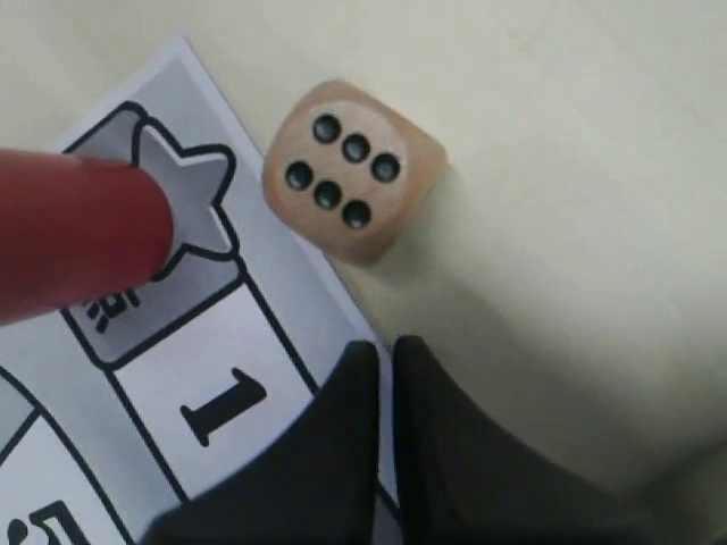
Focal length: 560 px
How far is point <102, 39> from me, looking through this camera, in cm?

~14.0 centimeters.

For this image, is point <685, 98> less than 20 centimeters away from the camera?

Yes.

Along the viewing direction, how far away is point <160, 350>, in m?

~0.145 meters.

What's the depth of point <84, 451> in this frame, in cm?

~15.2 centimeters.

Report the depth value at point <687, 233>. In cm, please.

~12.2 centimeters.

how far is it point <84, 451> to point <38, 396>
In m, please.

~0.019 meters.

